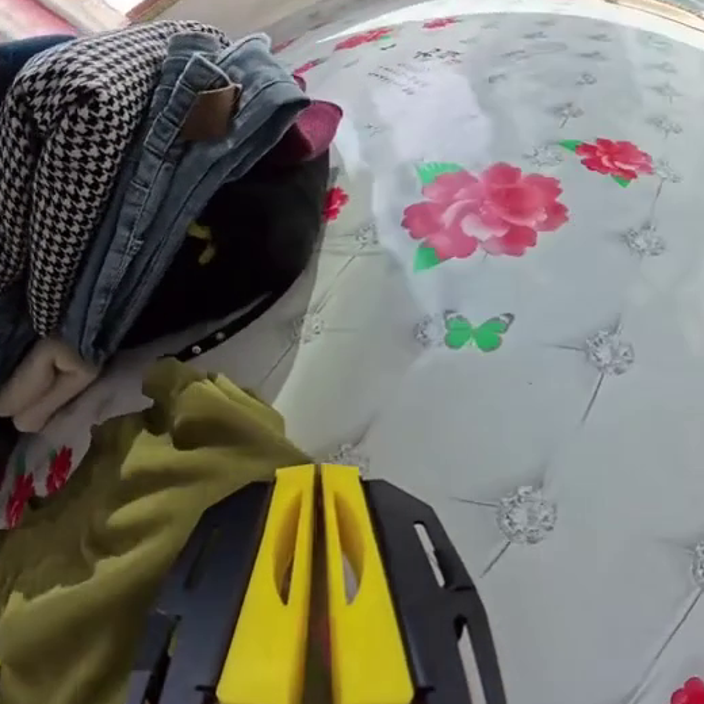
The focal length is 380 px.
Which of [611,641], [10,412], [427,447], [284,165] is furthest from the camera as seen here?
[10,412]

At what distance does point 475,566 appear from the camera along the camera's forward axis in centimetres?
16.6

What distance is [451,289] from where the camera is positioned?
0.875ft

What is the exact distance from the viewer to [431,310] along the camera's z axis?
263 mm

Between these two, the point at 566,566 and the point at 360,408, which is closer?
the point at 566,566

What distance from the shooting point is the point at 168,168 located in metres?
0.232

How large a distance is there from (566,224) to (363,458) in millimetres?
227

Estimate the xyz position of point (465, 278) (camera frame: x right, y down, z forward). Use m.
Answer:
(0.078, -0.054, 0.268)

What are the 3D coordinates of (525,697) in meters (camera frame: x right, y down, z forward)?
(0.092, 0.151, 0.120)

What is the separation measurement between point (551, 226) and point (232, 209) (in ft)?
0.760

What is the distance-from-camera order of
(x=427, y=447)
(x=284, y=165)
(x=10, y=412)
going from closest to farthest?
(x=427, y=447) < (x=284, y=165) < (x=10, y=412)

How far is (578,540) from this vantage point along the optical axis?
0.155 meters

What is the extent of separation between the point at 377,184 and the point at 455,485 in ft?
0.962

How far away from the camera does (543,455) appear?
185mm

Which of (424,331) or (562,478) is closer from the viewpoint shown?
(562,478)

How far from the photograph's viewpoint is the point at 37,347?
0.341 metres

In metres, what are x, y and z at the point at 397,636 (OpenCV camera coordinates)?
(0.010, 0.051, 0.057)

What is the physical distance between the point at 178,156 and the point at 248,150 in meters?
0.046

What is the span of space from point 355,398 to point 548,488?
128 mm

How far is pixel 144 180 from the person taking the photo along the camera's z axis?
0.231 metres

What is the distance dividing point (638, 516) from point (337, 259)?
28.0cm

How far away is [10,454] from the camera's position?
478mm

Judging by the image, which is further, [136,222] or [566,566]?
[136,222]
